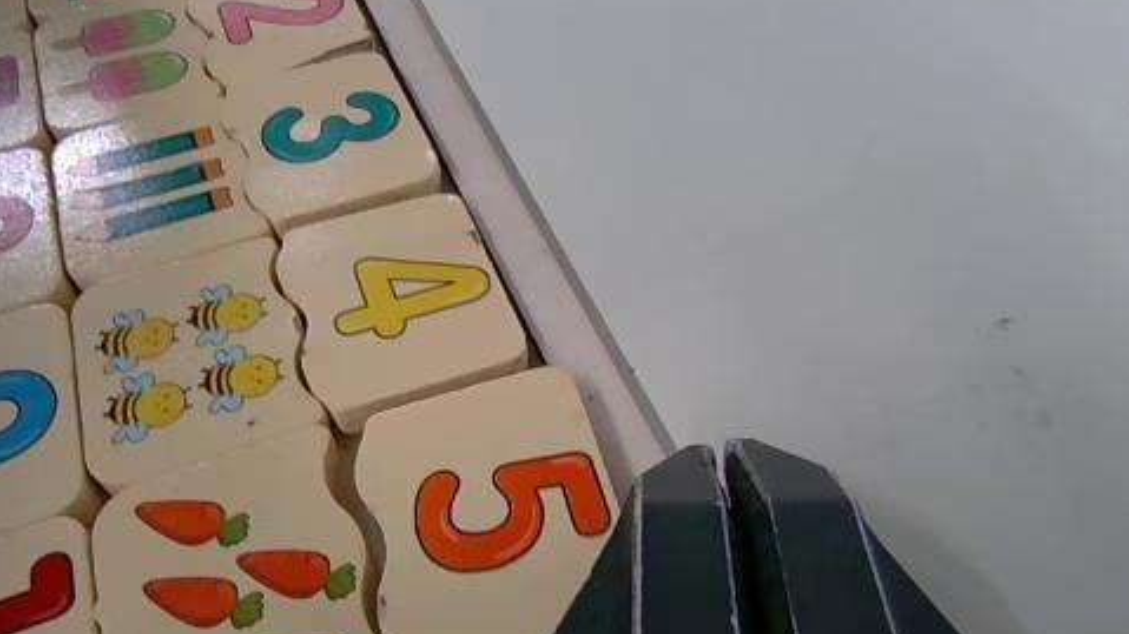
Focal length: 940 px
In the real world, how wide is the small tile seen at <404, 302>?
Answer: Just about 27 mm.
